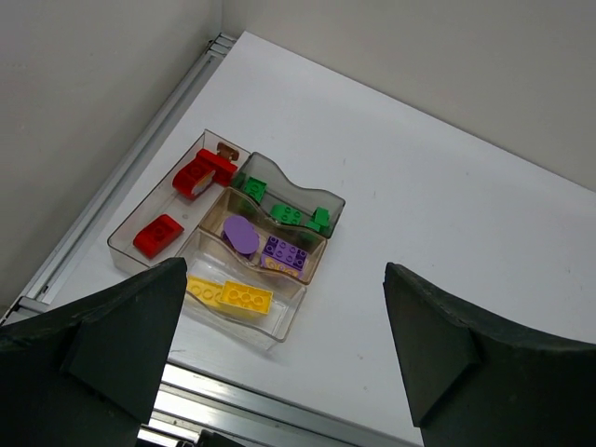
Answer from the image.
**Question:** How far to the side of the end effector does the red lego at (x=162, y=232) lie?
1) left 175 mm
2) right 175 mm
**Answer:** 1)

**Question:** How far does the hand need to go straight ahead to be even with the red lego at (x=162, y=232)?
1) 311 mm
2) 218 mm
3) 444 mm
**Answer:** 2)

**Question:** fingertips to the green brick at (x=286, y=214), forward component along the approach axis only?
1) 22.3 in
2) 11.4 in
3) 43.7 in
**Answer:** 2)

